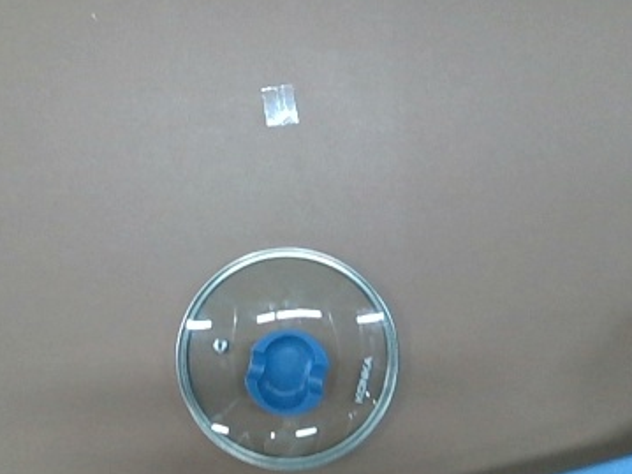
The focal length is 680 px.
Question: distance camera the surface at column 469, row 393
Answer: 21.3in.

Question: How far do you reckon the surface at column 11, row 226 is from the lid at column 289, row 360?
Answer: 9.5in.

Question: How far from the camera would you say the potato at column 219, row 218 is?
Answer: Potato not visible.

